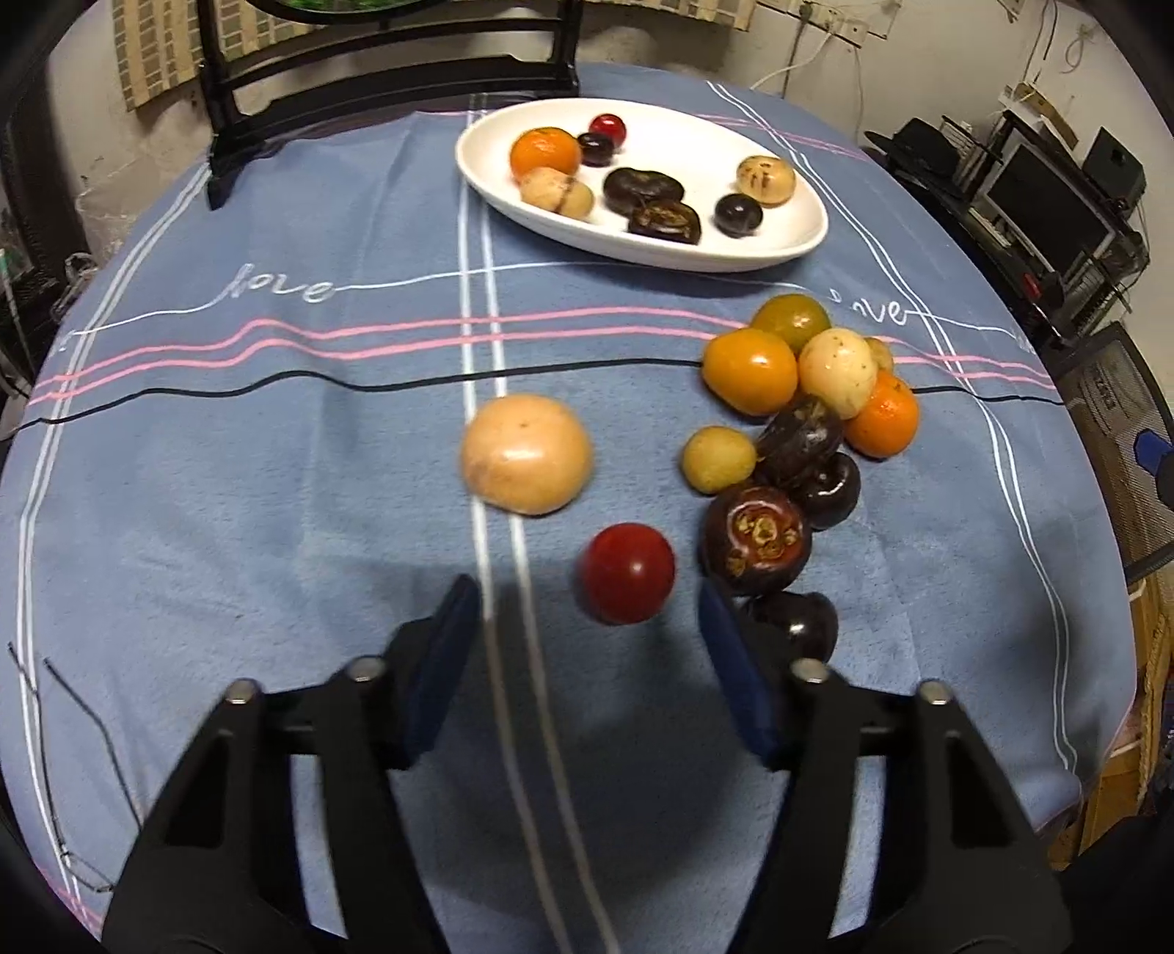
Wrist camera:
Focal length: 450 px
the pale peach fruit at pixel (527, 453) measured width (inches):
2
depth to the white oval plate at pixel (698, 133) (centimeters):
31
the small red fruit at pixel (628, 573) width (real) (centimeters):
3
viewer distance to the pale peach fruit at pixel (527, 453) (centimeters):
14
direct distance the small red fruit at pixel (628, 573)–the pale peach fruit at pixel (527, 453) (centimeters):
5
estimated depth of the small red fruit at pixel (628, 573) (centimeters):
13
